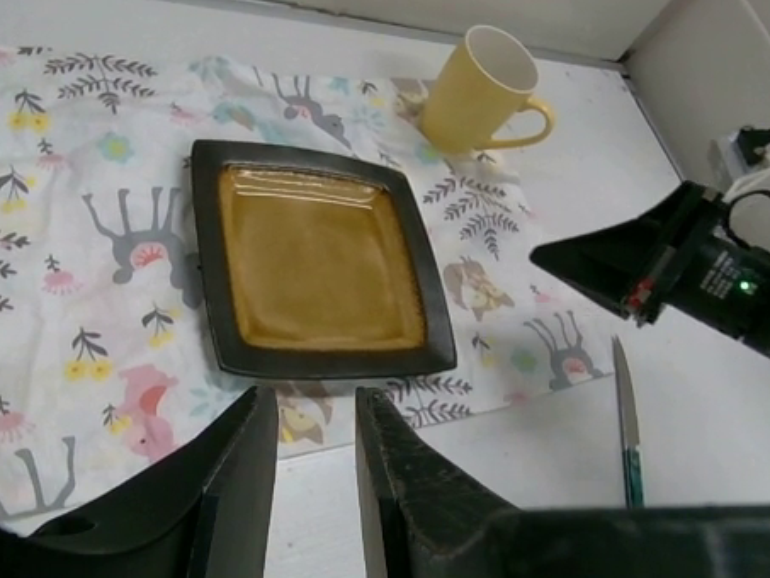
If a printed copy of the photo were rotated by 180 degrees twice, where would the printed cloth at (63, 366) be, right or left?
Left
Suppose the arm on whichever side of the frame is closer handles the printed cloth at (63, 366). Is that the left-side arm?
Yes
